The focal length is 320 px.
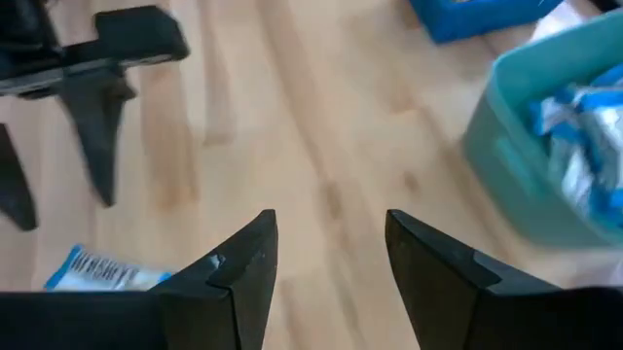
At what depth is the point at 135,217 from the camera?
256 mm

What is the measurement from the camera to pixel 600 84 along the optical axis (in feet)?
0.91

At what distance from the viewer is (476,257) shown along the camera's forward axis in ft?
0.24

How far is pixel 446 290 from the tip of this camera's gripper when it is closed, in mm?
44

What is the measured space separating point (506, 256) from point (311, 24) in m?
0.28

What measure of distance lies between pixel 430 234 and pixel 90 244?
0.27 metres

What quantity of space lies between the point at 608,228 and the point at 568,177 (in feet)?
0.16

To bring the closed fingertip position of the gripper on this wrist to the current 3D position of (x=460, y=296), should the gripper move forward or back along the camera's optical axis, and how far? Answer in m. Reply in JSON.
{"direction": "back", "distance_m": 0.043}

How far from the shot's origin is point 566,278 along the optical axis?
229 millimetres

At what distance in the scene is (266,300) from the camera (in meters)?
0.09

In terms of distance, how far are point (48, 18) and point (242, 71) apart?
16.1cm

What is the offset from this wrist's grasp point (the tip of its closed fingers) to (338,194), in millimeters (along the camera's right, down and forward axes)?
(13, -1, 151)

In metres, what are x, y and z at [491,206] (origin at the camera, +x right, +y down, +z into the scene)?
(0.145, 0.027, 0.252)

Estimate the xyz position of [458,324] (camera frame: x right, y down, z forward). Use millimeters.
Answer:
(32, 32, 67)

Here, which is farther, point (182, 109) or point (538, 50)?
point (182, 109)

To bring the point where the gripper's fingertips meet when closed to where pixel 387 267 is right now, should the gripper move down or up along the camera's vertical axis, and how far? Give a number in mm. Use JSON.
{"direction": "down", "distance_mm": 52}

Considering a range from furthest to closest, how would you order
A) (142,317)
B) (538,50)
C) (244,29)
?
(244,29)
(538,50)
(142,317)

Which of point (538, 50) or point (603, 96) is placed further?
point (603, 96)

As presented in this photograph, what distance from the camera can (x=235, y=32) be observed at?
338mm

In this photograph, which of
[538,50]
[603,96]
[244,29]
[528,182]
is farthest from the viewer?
[244,29]

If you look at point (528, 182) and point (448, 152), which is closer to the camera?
point (528, 182)

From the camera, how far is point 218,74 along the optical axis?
0.32 metres

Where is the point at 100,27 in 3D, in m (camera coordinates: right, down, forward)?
(-0.109, -0.076, 0.164)

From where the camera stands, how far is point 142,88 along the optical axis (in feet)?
1.02

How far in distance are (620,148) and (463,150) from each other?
111 millimetres

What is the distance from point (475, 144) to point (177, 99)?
0.27 meters

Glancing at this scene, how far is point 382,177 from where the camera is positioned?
26.5 cm
